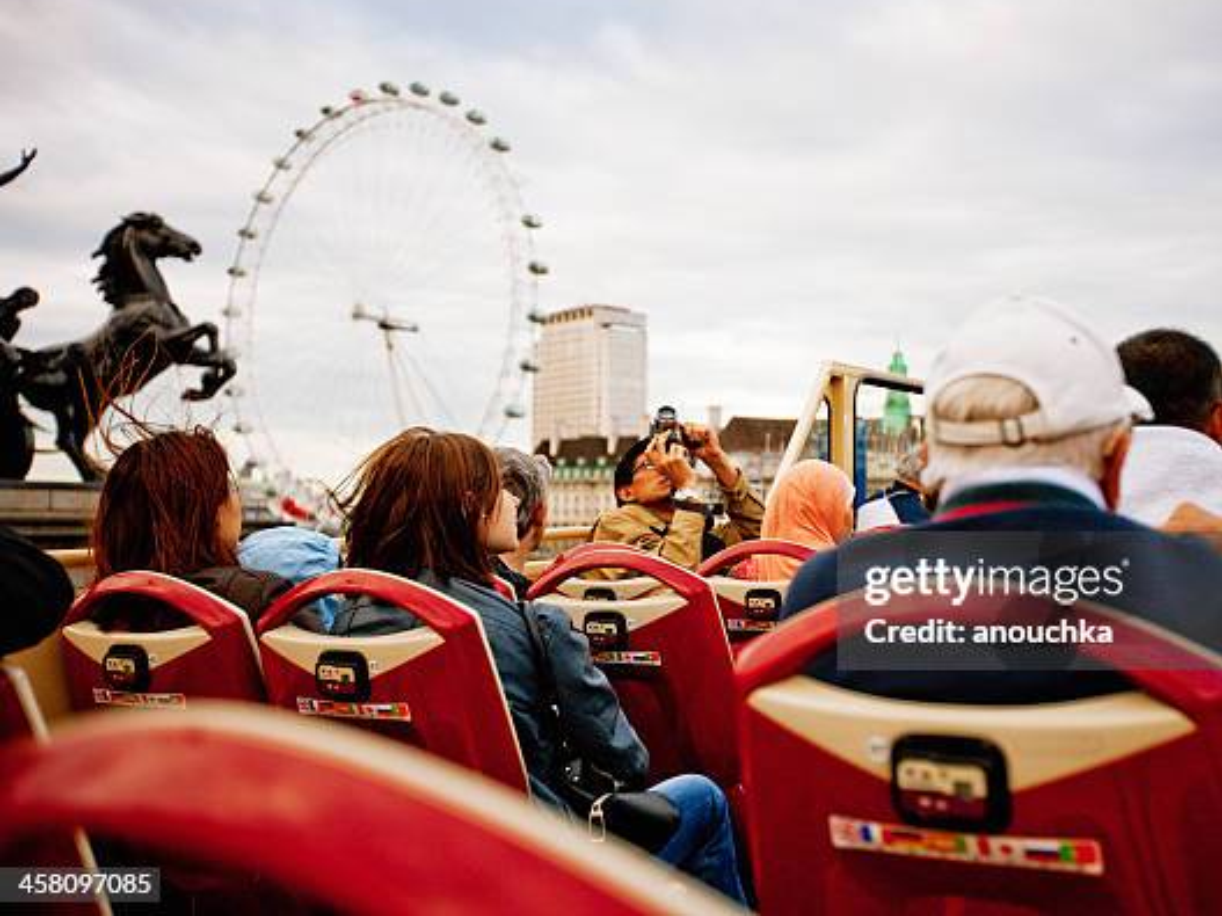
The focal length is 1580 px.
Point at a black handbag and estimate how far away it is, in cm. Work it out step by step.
Location: (594, 782)
Opposite edges: (518, 604), (650, 852)
Apparent size = sqrt((650 - 518)**2 + (852 - 604)**2) = 281 px
Actual size ~ 42.3 cm
Depth = focal length * actual size / apparent size = 1580 * 42.3 / 281 = 237.8 cm
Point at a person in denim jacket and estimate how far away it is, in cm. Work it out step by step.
Location: (541, 669)
Opposite edges: (369, 455), (740, 900)
Apparent size = sqrt((740 - 369)**2 + (900 - 455)**2) = 579 px
Actual size ~ 93.3 cm
Depth = focal length * actual size / apparent size = 1580 * 93.3 / 579 = 254.6 cm
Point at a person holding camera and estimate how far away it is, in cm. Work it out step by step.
Location: (675, 497)
Opposite edges: (592, 536), (738, 469)
Apparent size = sqrt((738 - 592)**2 + (536 - 469)**2) = 161 px
Actual size ~ 43.4 cm
Depth = focal length * actual size / apparent size = 1580 * 43.4 / 161 = 425.9 cm
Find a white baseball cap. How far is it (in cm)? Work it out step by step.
Location: (1037, 367)
Opposite edges: (933, 365), (1146, 400)
Apparent size = sqrt((1146 - 933)**2 + (400 - 365)**2) = 216 px
Actual size ~ 25.3 cm
Depth = focal length * actual size / apparent size = 1580 * 25.3 / 216 = 185.1 cm
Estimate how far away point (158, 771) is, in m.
1.011
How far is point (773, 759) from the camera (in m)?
1.640
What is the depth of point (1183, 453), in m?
2.668
